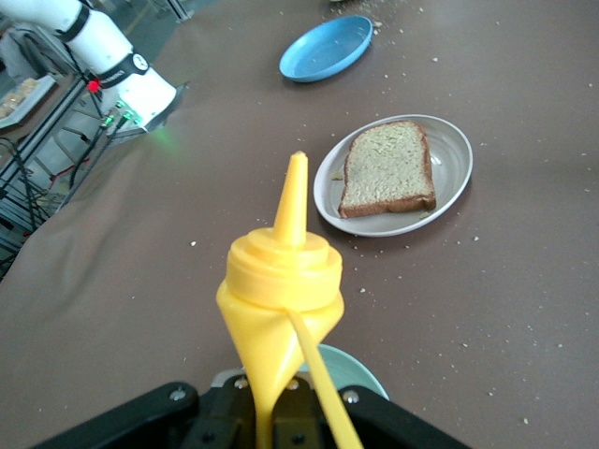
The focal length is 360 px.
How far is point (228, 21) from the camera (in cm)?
116.4
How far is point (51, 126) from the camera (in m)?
1.51
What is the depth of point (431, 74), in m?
0.57
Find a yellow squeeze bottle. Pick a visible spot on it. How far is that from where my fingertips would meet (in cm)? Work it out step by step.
Where the fingertips would meet: pixel (278, 358), depth ≈ 16.4 cm
Yellow squeeze bottle: pixel (279, 299), depth ≈ 11.3 cm
Ahead = object depth - fingertip depth = 11.3 - 16.4 = -5.1 cm
Right of the fingertips ≈ 0.4 cm
Down from the fingertips ≈ -3.7 cm
Straight-line distance = √(ahead² + right² + down²) = √((-5.1)² + 0.4² + (-3.7)²) = 6.3 cm
